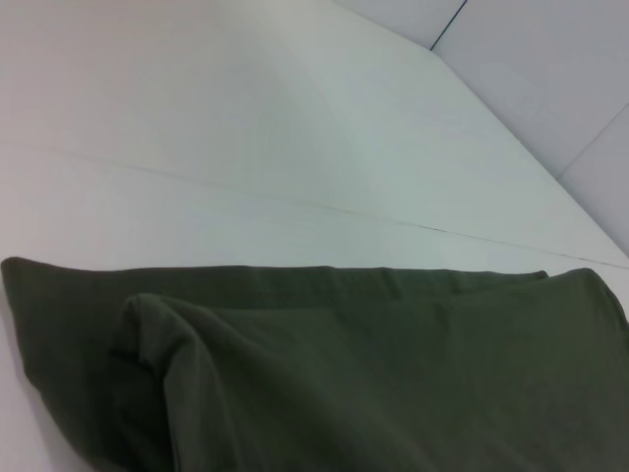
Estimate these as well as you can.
If I'm looking through this camera, how far away is the spot at [122, 424] (centimeters)? Number only.
24.2
Give me the depth of the spot at [273, 129]. (in centimeters) Number only.
53.4
what's the real distance the spot at [273, 129] to the shirt at [393, 374]
(in centimeters) Number only.
26.0
